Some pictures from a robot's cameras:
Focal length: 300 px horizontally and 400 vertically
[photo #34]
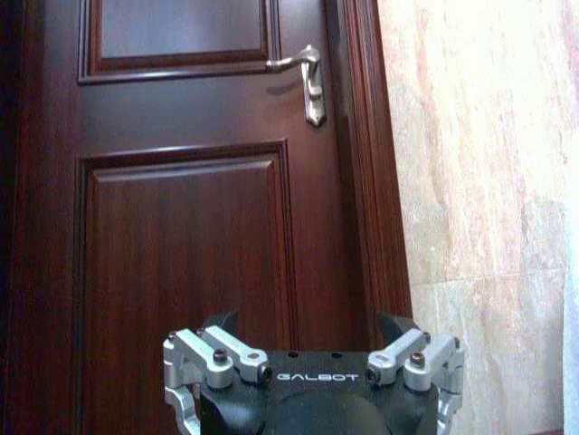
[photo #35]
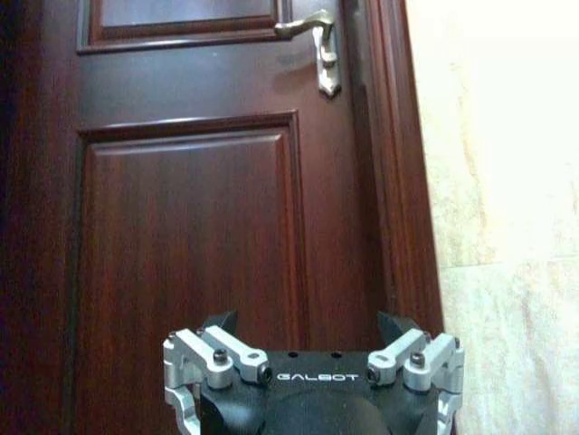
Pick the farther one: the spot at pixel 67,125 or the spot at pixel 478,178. the spot at pixel 67,125
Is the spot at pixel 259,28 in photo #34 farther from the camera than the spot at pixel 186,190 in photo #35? yes
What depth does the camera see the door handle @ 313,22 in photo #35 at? 56.5 cm
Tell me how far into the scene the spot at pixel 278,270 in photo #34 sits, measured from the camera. 61.1 cm
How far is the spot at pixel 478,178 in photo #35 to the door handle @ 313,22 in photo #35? 36.4 cm
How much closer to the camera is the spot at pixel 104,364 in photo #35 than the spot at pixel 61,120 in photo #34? 9.8 cm
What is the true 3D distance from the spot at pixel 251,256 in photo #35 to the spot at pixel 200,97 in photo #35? 26.3 cm
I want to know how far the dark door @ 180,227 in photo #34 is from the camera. 61.2 cm
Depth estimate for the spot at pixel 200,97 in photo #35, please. 59.0 cm
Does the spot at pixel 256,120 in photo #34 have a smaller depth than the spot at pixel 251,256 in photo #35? no
